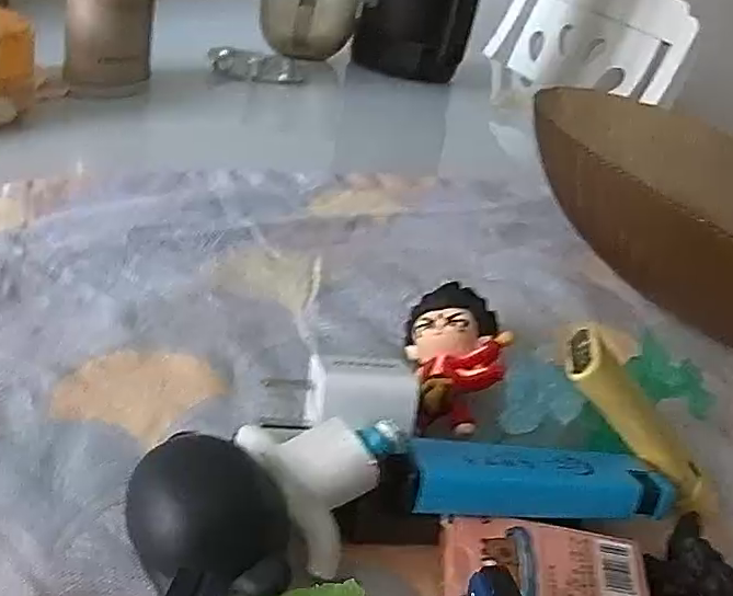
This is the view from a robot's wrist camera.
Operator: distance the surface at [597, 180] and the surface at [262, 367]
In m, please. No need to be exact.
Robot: 0.17
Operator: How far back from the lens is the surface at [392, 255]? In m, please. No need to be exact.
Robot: 0.31
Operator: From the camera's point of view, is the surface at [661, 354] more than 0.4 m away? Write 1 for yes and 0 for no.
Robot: 0
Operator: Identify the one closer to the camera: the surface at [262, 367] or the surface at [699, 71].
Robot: surface at [262, 367]
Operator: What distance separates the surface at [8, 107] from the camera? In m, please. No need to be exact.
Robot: 0.38
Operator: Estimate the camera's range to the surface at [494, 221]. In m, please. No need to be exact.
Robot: 0.37
